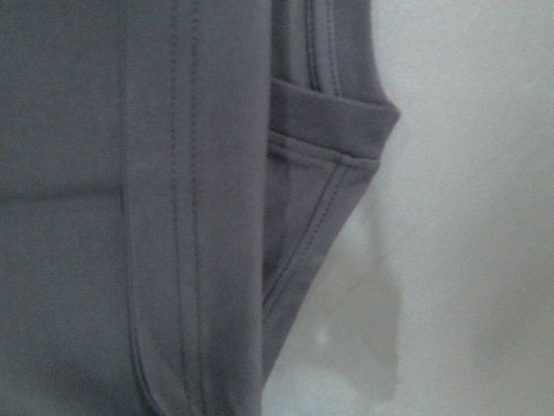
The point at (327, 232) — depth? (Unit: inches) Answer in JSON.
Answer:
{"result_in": 5.6}
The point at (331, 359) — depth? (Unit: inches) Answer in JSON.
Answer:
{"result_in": 6.0}
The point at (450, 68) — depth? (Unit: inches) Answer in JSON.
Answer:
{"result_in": 5.7}
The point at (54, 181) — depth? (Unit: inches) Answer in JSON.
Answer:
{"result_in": 5.2}
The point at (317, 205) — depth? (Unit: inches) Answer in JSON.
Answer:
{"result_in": 5.5}
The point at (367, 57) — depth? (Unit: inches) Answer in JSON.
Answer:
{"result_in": 5.3}
